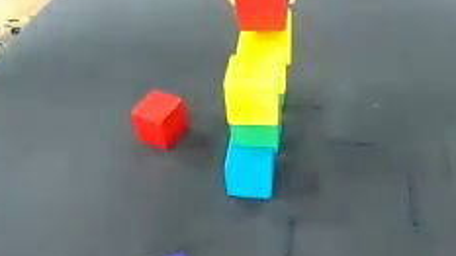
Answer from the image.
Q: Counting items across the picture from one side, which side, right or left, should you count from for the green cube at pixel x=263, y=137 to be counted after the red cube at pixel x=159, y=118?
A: Left
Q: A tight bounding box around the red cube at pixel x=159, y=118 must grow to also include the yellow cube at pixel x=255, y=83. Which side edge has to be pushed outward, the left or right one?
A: Right
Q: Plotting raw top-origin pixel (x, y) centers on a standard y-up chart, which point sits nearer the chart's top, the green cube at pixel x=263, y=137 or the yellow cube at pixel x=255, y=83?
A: The green cube
